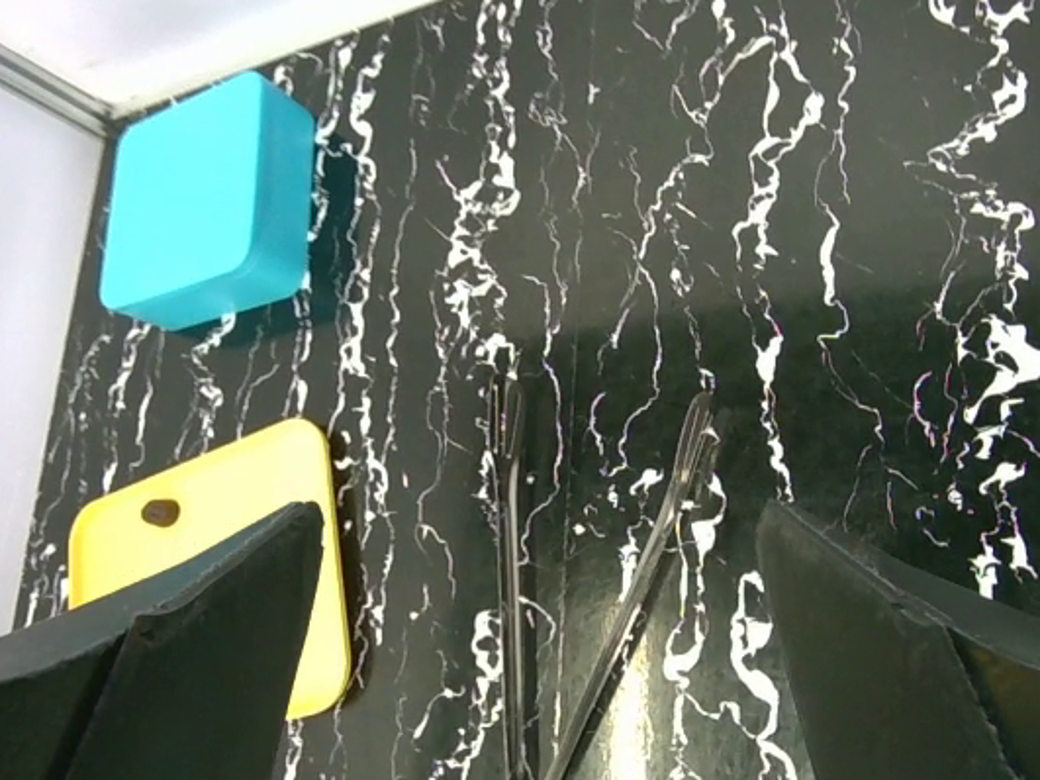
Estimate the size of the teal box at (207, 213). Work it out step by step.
Real span ~ 20.3 cm
Edges: (200, 322), (217, 86)
Apparent span = sqrt((217 - 200)**2 + (322 - 86)**2) = 237 px
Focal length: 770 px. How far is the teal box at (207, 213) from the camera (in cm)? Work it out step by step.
Depth = focal length * real span / apparent span = 770 * 20.3 / 237 = 66.0 cm
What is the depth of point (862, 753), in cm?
10.2
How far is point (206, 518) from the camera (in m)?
0.64
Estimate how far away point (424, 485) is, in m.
0.55
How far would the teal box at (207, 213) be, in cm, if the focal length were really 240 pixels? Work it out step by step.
Depth = focal length * real span / apparent span = 240 * 20.3 / 237 = 20.6 cm
